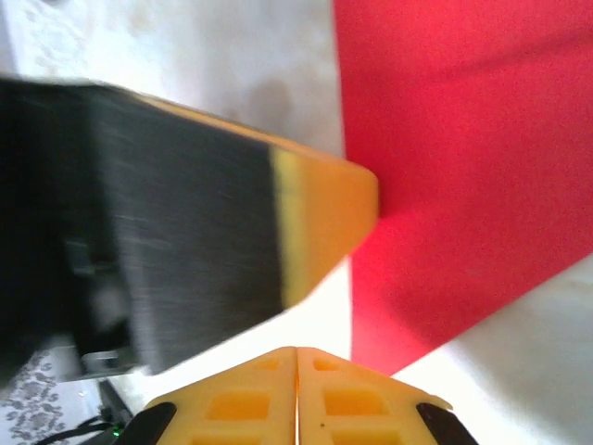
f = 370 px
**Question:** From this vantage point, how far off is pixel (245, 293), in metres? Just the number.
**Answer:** 0.064

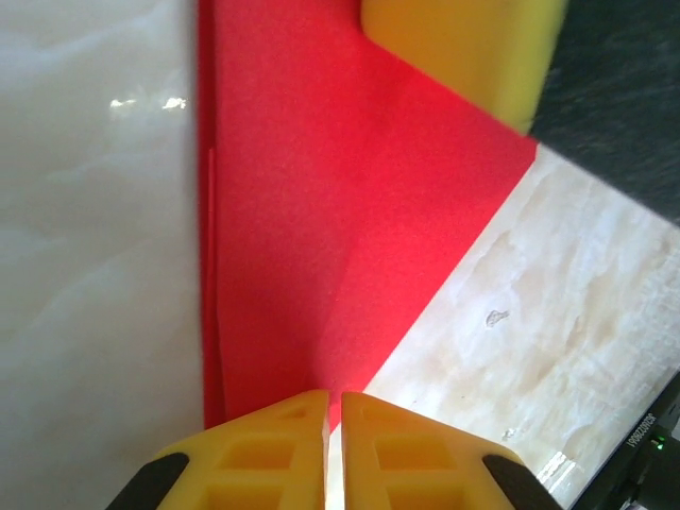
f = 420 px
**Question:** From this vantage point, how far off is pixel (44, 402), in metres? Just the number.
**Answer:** 0.064

